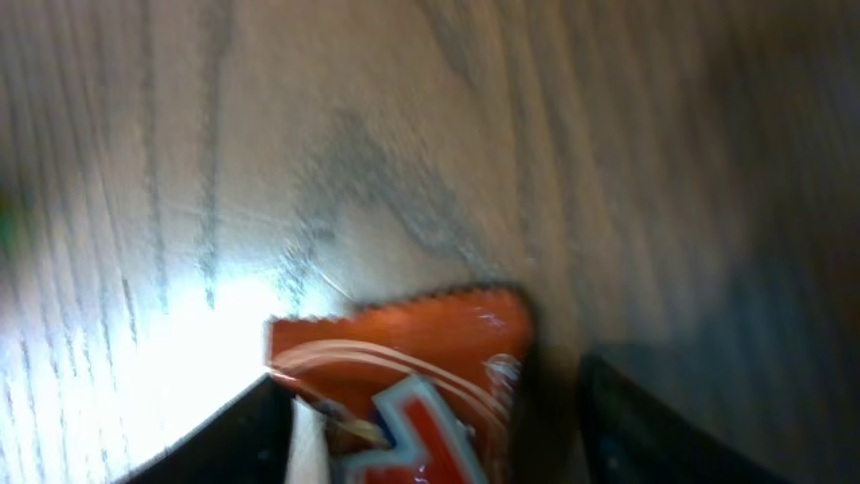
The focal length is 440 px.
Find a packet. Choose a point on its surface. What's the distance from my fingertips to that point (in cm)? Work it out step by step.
Where the fingertips would meet: at (425, 400), depth ≈ 9.5 cm
Packet: at (405, 370), depth ≈ 8.5 cm
Forward = object depth - fingertip depth = 8.5 - 9.5 = -1.0 cm
Right of the fingertips ≈ -0.4 cm
Down from the fingertips ≈ -0.9 cm
Total distance = √(forward² + right² + down²) = √((-1.0)² + (-0.4)² + (-0.9)²) = 1.4 cm
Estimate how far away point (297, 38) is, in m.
0.111
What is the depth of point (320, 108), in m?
0.110
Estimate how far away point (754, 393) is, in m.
0.095
